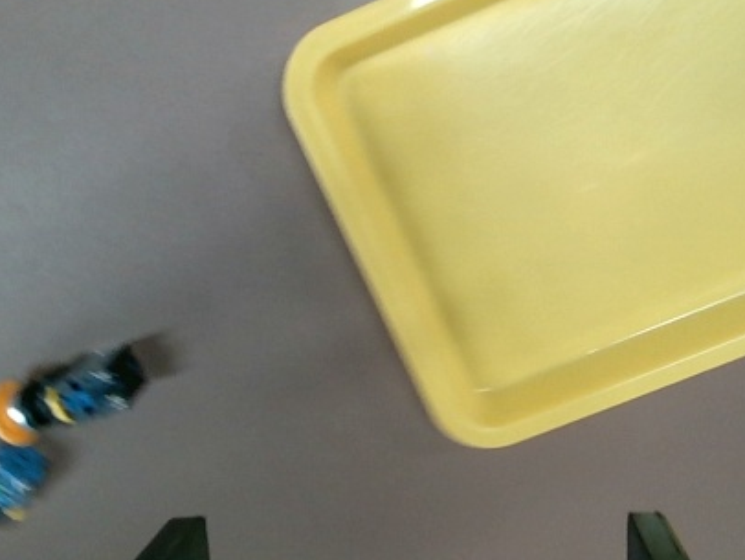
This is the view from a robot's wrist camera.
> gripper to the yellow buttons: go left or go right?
left
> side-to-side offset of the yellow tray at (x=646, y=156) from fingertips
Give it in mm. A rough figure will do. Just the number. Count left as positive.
-118
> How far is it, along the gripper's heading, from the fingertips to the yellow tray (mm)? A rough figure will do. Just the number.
259
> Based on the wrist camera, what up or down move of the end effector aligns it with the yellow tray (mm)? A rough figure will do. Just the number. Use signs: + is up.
95
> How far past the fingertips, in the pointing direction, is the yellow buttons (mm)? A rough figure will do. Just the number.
249
